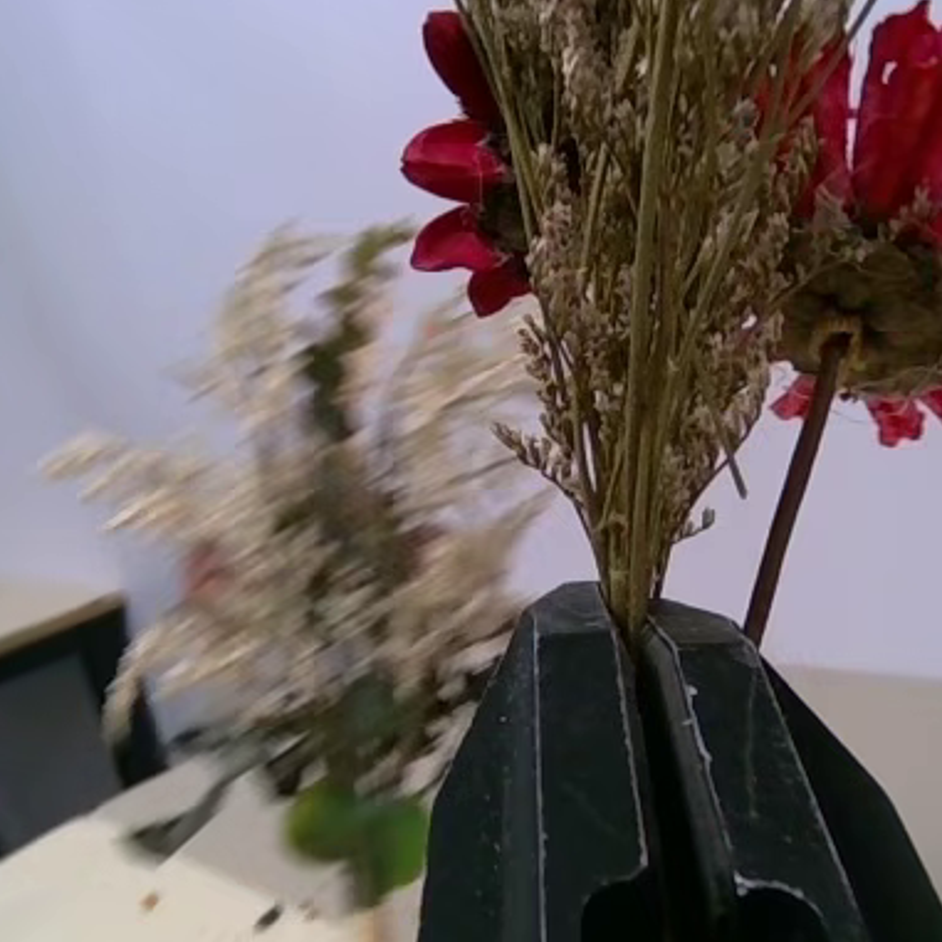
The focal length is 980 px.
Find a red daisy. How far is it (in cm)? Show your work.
Location: (478, 157)
Edge pixels: (443, 12), (474, 307)
Apparent size = √((474 - 443)² + (307 - 12)²) = 297 px
Actual size ≈ 3.4 cm
Depth = focal length · actual size / apparent size = 980 · 3.4 / 297 = 11.2 cm
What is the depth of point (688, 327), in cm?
8.8
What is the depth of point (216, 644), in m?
0.249
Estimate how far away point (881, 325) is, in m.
0.125
